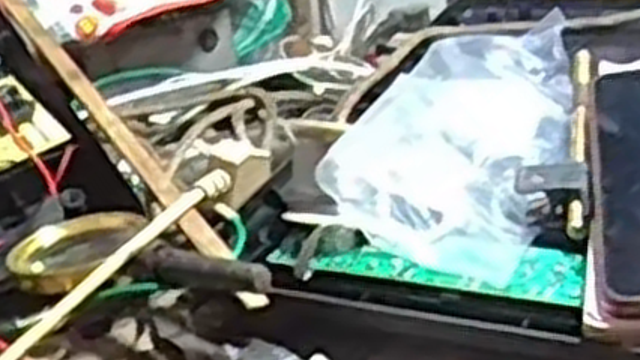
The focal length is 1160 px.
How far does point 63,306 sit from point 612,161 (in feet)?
0.845

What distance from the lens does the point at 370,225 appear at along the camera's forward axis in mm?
524

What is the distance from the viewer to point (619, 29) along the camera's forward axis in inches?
30.85

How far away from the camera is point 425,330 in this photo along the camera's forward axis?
1.634ft

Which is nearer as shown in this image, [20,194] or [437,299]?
[437,299]

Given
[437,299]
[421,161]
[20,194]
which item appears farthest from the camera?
[20,194]

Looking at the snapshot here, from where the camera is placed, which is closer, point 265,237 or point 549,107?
point 265,237

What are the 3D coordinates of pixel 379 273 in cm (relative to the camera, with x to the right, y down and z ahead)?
(2.8, 4.4, 54.3)

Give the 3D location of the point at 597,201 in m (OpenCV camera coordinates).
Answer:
(0.122, 0.010, 0.508)

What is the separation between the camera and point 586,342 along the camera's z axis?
0.460 metres

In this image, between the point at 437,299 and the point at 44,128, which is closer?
the point at 437,299

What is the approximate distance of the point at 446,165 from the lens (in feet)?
1.872

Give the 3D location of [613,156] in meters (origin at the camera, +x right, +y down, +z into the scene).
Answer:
(0.133, -0.011, 0.522)

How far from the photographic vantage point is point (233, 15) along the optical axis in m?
0.931

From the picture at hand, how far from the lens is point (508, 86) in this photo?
644mm

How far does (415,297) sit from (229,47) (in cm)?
42.1

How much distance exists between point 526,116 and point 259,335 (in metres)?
0.195

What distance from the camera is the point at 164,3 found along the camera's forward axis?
2.562ft

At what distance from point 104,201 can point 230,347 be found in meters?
0.138

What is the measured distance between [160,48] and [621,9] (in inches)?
12.93

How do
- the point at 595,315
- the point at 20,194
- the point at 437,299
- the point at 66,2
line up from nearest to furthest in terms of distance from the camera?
the point at 595,315 < the point at 437,299 < the point at 20,194 < the point at 66,2

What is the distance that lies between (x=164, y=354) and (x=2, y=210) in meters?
0.141

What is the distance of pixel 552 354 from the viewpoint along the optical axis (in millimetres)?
475
